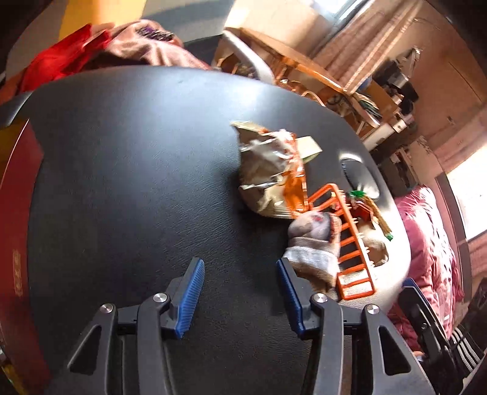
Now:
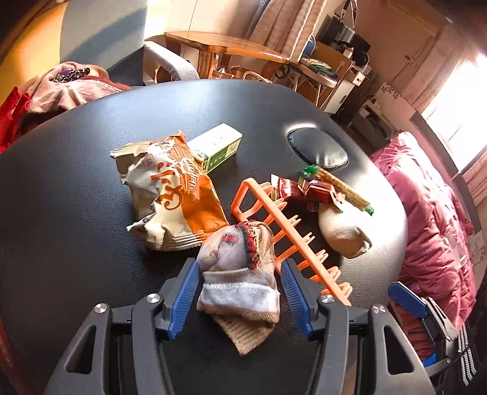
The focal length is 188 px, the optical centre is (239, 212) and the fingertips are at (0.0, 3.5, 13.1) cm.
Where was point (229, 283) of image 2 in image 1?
[314, 249]
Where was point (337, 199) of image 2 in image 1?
[373, 219]
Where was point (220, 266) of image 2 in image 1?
[311, 235]
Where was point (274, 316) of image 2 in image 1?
[333, 281]
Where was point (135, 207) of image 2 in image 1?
[248, 173]
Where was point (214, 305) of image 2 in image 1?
[299, 263]
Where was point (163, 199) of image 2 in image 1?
[282, 175]
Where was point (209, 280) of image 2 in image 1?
[300, 243]
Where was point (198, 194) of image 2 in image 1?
[295, 182]
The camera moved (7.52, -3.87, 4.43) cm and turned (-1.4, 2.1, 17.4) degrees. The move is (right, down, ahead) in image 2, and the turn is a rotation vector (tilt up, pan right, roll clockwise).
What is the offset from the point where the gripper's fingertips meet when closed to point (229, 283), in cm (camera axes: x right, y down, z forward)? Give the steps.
Match in image 1: (314, 249)
Lens distortion: too large to triangulate
Depth ≈ 11.8 cm
Right of the camera ≈ -0.7 cm
Down from the camera ≈ 4.7 cm
Offset = (right, down, depth) - fingertips = (-0.7, 4.7, 11.8) - (0.0, 3.5, 13.1) = (-0.7, 1.2, -1.3) cm
Between the fingers? yes
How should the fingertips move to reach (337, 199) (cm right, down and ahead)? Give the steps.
Match in image 1: (373, 219)
Lens distortion: too large to triangulate
Depth ≈ 18.9 cm
Right of the camera ≈ 10.9 cm
Down from the camera ≈ -1.5 cm
Offset = (right, down, depth) - fingertips = (10.9, -1.5, 18.9) - (0.0, 3.5, 13.1) = (10.9, -5.0, 5.8) cm
Between the fingers? no
